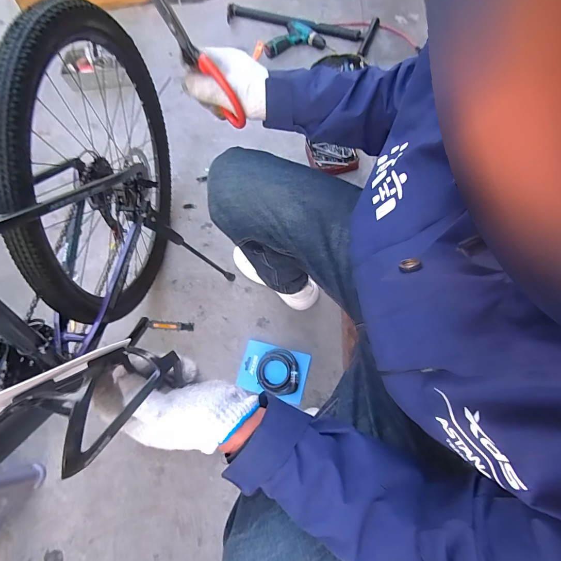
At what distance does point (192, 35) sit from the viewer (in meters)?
1.28

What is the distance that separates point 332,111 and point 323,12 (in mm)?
1164

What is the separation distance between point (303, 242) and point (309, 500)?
32.6 centimetres

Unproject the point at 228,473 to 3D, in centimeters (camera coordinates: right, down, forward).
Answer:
(-4.7, 17.5, 30.1)

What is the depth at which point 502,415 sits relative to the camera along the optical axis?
20.9 cm

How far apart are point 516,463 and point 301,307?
705mm

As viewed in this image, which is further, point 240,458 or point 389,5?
point 389,5

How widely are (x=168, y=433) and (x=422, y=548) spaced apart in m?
0.23

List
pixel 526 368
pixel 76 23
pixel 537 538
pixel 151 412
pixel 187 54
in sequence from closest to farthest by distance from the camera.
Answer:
pixel 526 368, pixel 537 538, pixel 151 412, pixel 187 54, pixel 76 23

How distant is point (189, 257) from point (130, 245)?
33.0cm

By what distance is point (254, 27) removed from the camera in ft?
4.25

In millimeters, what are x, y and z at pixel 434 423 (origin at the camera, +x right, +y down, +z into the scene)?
(116, 108, 251)

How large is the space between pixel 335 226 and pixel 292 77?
21.0cm

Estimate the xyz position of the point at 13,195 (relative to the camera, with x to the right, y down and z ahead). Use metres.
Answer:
(-0.375, -0.119, 0.462)

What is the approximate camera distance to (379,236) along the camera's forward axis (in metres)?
0.29

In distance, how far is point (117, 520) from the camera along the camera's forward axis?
79.6 centimetres

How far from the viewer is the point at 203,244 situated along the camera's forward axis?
104.9 cm

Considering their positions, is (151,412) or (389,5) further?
(389,5)

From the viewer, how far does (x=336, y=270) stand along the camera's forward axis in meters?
0.50

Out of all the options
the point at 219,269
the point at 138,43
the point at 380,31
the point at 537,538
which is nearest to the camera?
the point at 537,538

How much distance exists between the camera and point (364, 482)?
0.30 metres

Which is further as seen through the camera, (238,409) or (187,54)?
(187,54)

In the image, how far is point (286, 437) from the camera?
0.32m
